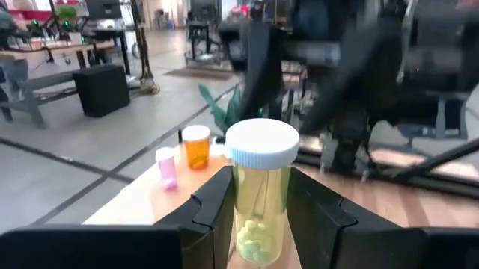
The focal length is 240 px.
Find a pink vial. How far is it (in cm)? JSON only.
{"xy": [165, 153], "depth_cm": 36.1}
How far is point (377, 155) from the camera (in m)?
0.671
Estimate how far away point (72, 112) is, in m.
3.236
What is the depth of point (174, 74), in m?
5.157
